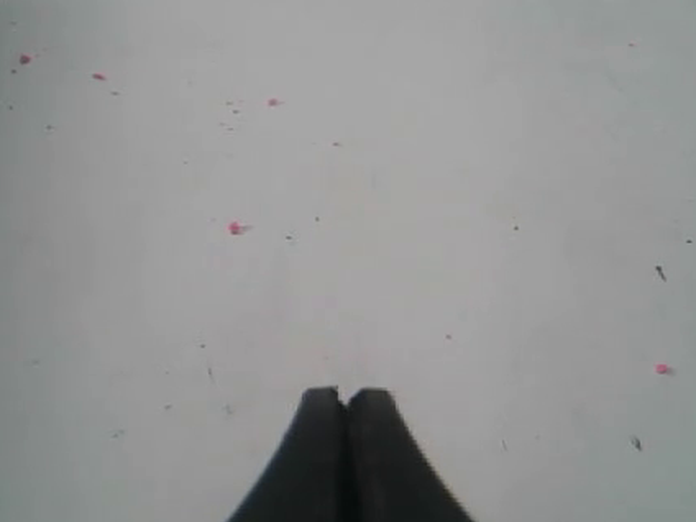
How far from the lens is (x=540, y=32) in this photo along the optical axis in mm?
418

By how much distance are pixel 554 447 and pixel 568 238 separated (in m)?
0.092

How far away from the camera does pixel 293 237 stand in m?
0.313

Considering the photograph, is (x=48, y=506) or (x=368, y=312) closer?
(x=48, y=506)

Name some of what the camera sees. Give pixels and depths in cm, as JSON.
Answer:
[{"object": "white table", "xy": [237, 227], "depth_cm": 31.7}]

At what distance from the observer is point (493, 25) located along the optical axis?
1.392ft

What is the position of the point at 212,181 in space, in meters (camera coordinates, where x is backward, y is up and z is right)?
(-0.337, 0.033, -0.057)

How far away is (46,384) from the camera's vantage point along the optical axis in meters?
0.266

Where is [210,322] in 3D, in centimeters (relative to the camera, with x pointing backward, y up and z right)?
(-28.3, -2.2, -4.8)

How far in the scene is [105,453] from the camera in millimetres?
248

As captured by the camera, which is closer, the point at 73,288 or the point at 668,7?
the point at 73,288

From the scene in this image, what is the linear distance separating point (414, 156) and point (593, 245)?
84 mm

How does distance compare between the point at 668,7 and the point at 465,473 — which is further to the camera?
the point at 668,7

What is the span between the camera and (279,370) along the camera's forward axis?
0.880 feet

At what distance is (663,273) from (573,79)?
5.00 inches

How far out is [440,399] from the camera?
259 mm

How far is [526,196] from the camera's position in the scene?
0.327m
